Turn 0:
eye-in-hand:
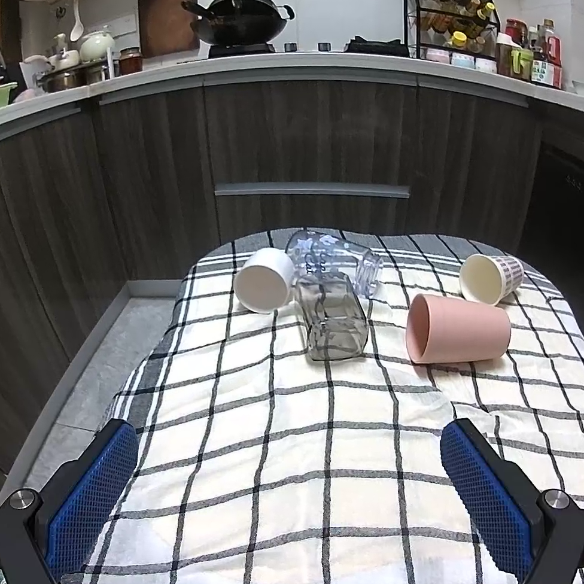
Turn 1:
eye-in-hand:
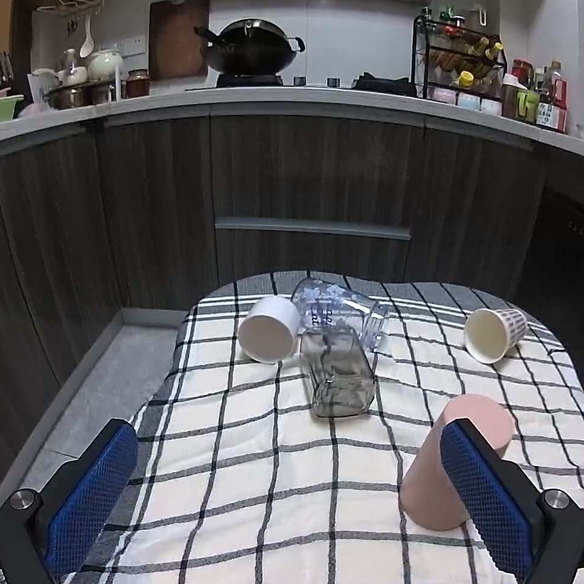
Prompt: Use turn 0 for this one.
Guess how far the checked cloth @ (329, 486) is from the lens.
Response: 27.8 centimeters

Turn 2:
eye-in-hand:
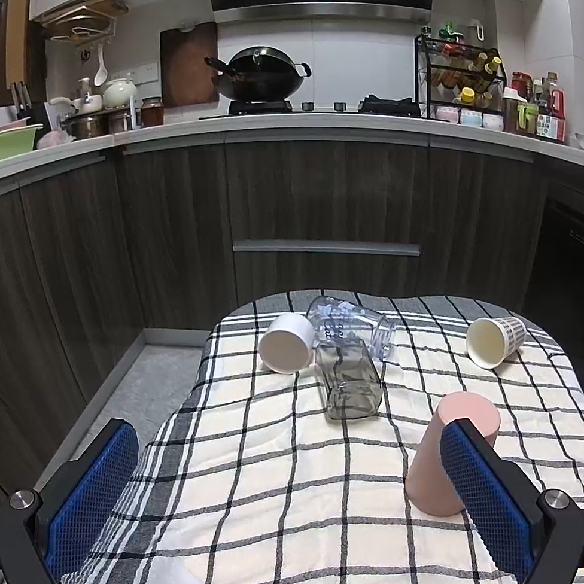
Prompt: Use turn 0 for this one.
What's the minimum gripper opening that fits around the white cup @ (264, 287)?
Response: 7.1 centimeters

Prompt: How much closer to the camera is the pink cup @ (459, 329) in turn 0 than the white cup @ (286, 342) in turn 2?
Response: 13.0 centimeters

